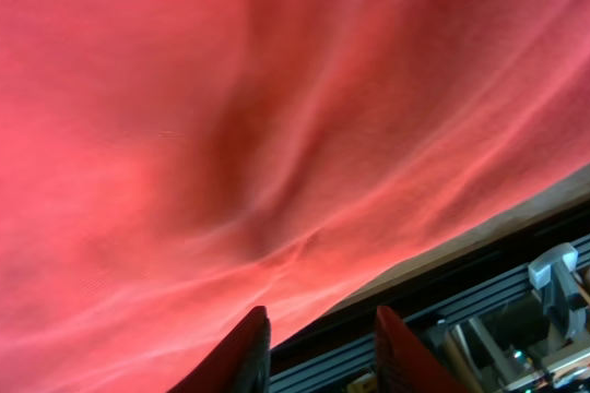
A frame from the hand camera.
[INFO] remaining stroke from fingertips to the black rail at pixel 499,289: 10 cm
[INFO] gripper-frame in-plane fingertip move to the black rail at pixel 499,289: 11 cm right; 7 cm down
